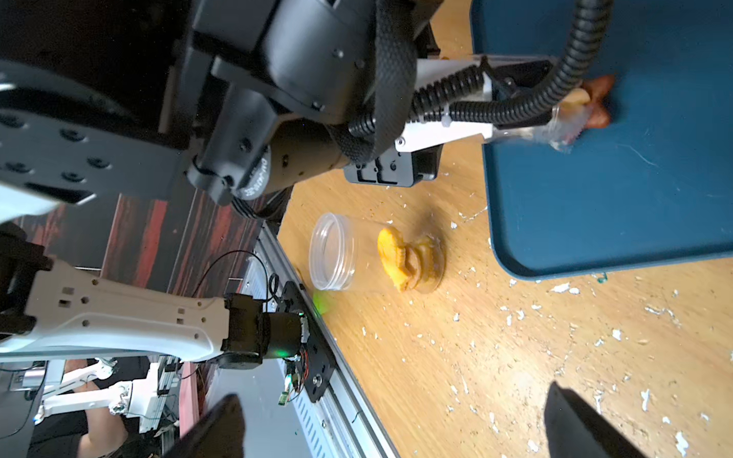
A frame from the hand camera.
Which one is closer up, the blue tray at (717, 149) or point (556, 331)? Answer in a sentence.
Comparing how far the blue tray at (717, 149) and point (556, 331) are from the camera, the nearer is the blue tray at (717, 149).
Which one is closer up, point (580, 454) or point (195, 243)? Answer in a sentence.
Comparing how far point (580, 454) and point (195, 243) are from the camera, the nearer is point (580, 454).
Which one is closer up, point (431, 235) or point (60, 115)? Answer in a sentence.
Comparing how far point (431, 235) and point (60, 115) are from the camera, the nearer is point (60, 115).
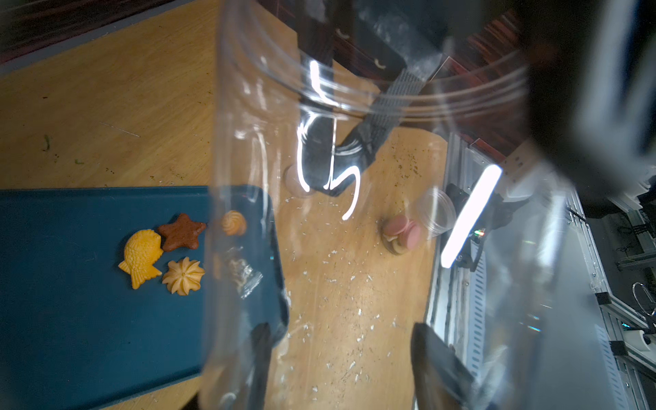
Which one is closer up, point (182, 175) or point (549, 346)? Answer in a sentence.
Comparing how far point (182, 175) and point (549, 346) are from the camera, the nearer is point (182, 175).
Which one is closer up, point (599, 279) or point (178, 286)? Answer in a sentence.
Comparing how far point (599, 279) and point (178, 286) are from the camera, the nearer is point (178, 286).
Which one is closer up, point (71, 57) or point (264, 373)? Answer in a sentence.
Comparing how far point (71, 57) and point (264, 373) are from the camera, the nearer is point (264, 373).
